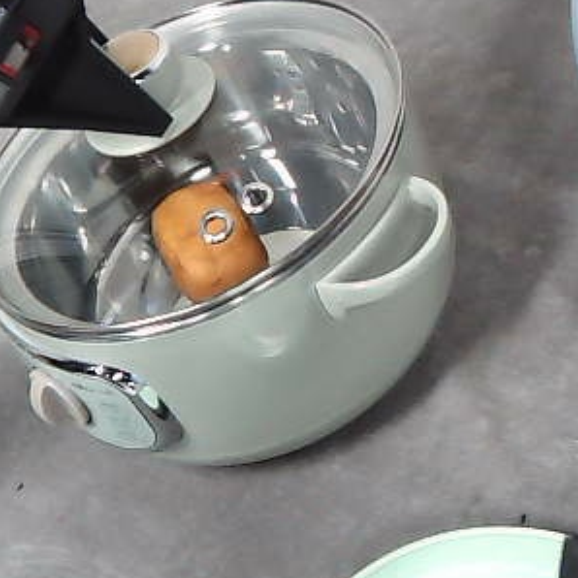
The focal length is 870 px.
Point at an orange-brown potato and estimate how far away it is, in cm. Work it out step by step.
Pixel: (206, 270)
Edge pixels: (164, 259), (247, 218)
Size in pixels = √((247 − 164)² + (259 − 218)²) = 93 px
Actual size ≈ 5.1 cm
Distance from the camera = focal length × actual size / size in pixels = 870 × 5.1 / 93 = 47.7 cm
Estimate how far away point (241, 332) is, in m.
0.387
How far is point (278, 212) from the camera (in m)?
0.553
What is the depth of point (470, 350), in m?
0.480
